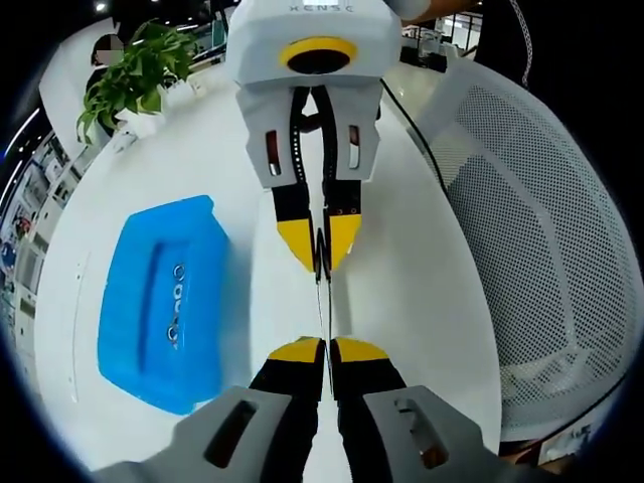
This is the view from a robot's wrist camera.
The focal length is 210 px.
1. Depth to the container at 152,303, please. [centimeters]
15.6
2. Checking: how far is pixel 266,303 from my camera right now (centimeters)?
16.1
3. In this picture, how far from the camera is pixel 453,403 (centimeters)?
10.8
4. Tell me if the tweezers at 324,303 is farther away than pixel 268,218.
no
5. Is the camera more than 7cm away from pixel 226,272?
yes
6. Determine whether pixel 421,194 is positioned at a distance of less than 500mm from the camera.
yes
